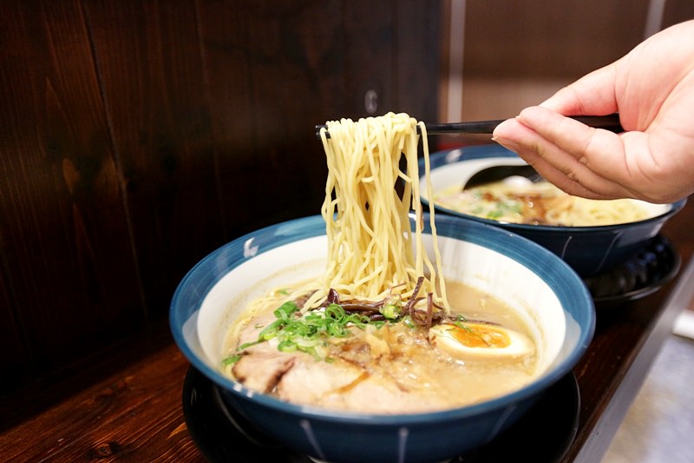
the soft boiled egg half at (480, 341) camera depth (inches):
17
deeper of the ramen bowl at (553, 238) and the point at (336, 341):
ramen bowl at (553, 238)
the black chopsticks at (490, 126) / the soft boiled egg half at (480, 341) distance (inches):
5
